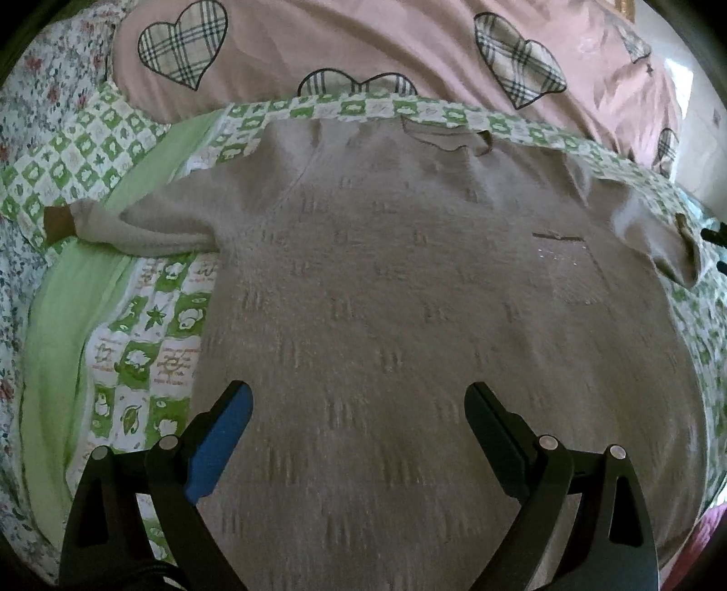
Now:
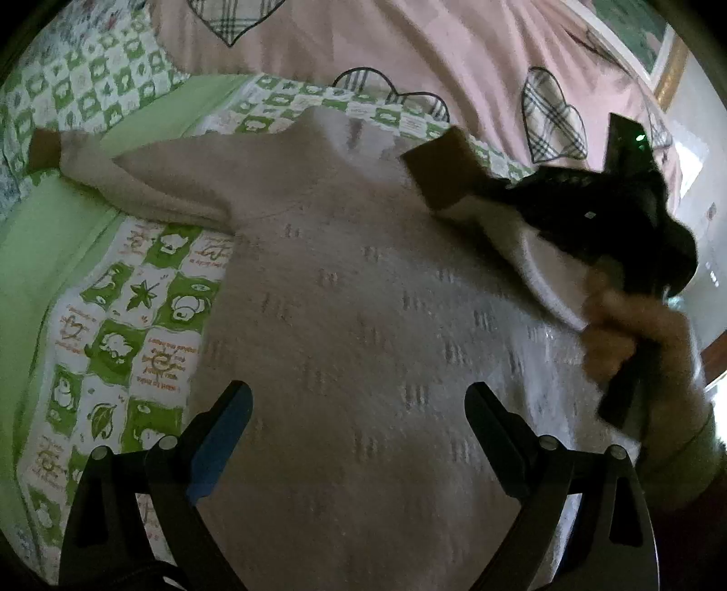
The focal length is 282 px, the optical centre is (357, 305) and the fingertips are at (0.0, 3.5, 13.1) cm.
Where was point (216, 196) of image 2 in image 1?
[202, 224]
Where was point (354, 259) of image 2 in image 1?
[324, 245]
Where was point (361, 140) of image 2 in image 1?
[323, 137]
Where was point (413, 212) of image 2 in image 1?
[382, 188]
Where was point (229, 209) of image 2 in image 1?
[213, 231]
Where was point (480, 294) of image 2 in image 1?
[463, 250]
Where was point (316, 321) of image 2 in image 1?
[289, 305]
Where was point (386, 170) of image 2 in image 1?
[352, 157]
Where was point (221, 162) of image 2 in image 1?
[204, 194]
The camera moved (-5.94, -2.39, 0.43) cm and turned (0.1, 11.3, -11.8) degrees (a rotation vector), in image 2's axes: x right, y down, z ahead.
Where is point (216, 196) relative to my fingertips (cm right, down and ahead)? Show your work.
In image 1: (202, 224)
Lens distortion: too large to triangulate
Depth ≈ 20.7 cm
Right of the camera ≈ -12.2 cm
Down from the camera ≈ -9.4 cm
Offset = (right, down, depth) - fingertips = (-12.2, -9.4, 20.7) - (0.0, 3.5, 13.1) = (-12.2, -12.9, 7.6) cm
If I closed now, would that point be between the fingertips? no
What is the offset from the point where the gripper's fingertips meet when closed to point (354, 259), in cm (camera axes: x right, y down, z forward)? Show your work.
In image 1: (324, 245)
Lens distortion: small
Without the rotation = (324, 245) rotated by (-0.1, -11.3, 11.8) degrees = (280, 232)
Disparity in x = 280 - 354 = -74 px
Pixels from centre = 280 - 357 = -77 px
Depth = (focal length × move right - pixels from centre × move ahead) / disparity = (282 × (-5.94) - (-77) × 0.43) / (-74) = (-1675.08 - (-33.11)) / (-74) = -1641.97 / (-74) = 22.2 cm
Right of the camera = (x - centre x) × depth / focal length = (354 - 357) × 22.2 / 282 = -0.2 cm
Down from the camera = (y - centre y) × depth / focal length = (259 - 305) × 22.2 / 282 = -3.6 cm
Offset = (right, down, depth) - fingertips = (-0.2, -3.6, 22.2) - (0.0, 3.5, 13.1) = (-0.2, -7.1, 9.1) cm
If I closed now, would that point be between the fingertips? no
